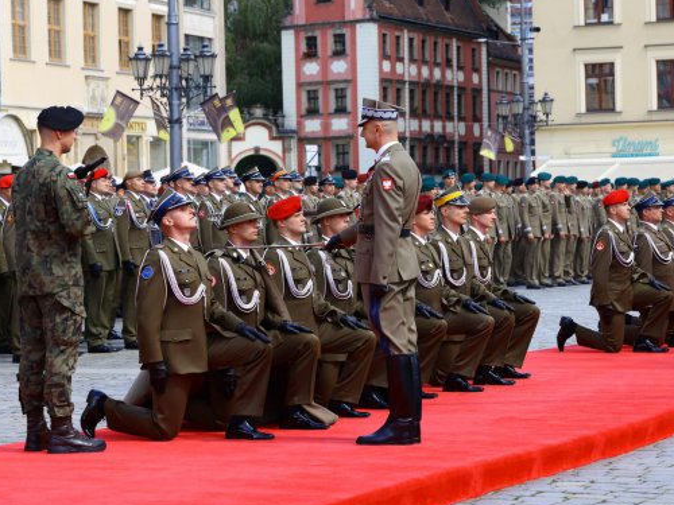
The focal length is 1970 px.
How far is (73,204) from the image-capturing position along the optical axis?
11504 millimetres

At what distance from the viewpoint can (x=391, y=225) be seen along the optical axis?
37.9 ft

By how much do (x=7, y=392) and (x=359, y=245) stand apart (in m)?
5.59

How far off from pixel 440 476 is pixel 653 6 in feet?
198

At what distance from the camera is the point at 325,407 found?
13356 millimetres

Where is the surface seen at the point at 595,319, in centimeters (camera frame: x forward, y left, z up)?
(2526, -331, -86)

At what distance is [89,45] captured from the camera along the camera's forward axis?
53462 mm

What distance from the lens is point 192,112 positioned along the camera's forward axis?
197 ft

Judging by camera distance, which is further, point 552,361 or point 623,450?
point 552,361

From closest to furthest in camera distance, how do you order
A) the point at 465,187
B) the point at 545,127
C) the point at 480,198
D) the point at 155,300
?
the point at 155,300 → the point at 480,198 → the point at 465,187 → the point at 545,127

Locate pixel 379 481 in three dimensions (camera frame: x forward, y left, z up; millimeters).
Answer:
(9875, -213, -1151)

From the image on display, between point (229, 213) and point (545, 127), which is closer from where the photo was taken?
point (229, 213)

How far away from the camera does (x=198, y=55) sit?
30905mm

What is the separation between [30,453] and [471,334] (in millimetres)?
4716

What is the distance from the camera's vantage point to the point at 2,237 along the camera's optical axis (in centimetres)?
2136

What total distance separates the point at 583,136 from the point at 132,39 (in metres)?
20.4

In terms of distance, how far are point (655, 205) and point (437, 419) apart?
23.3 feet

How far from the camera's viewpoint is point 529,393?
48.6ft

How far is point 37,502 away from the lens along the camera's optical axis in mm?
9407

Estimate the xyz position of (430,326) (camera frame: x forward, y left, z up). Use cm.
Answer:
(1485, -71, -56)

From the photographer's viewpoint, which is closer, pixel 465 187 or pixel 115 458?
pixel 115 458

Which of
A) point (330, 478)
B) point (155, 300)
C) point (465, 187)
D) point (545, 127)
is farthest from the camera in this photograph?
point (545, 127)

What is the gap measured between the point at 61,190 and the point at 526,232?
79.7ft
